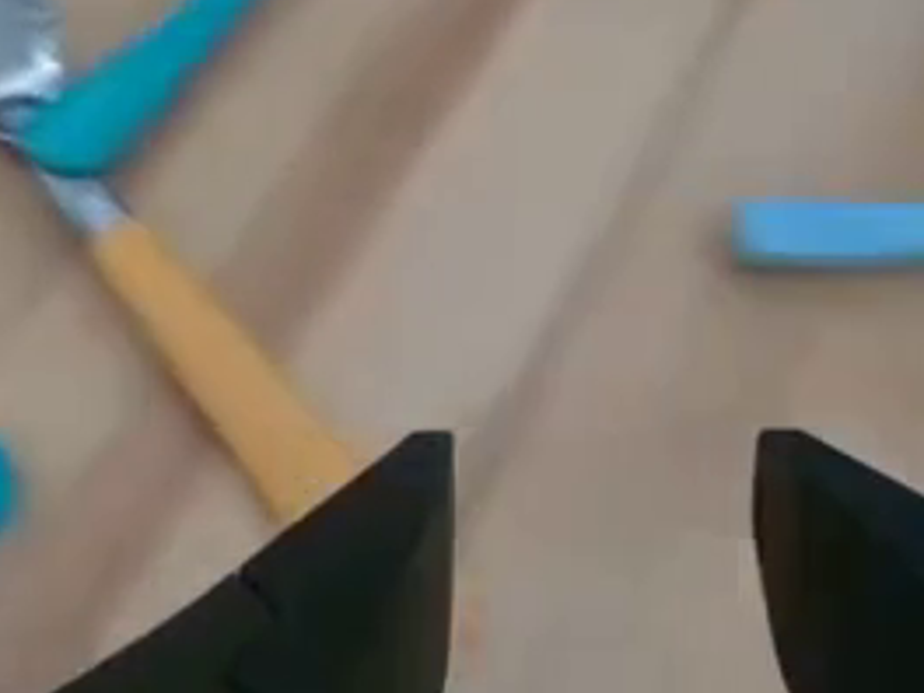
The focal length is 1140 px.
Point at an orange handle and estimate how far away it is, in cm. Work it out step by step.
Pixel: (288, 449)
Edge pixels: (184, 388), (250, 336)
Apparent span = √((250 − 184)² + (388 − 336)²) = 84 px
True span ≈ 1.5 cm
Distance = focal length × true span ÷ apparent span = 1140 × 1.5 ÷ 84 = 20.4 cm
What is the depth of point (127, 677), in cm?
6.1
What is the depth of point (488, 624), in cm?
20.6
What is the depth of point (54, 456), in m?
0.21
